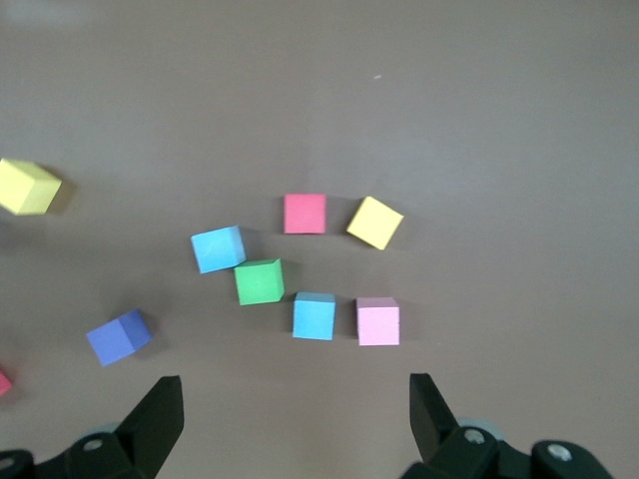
Could you tell me whether the matte purple foam cube at <377, 313> would fit into a gap 5 in wide? Answer: yes
How far back from the lens is the matte purple foam cube at <377, 313>? Give it in inches. Answer: around 23.4 in
Set the gripper width for the blue block at <218, 248>: how wide is it? Give it in inches. Answer: around 3.0 in
the green block at <258, 278>, width
Give it in inches. Answer: around 2.8 in
Exceeds 1.1 in in width: the red-pink cube at <305, 209>? Answer: yes
What is the depth value of the red-pink cube at <305, 209>? Give it in inches. Answer: around 23.0 in
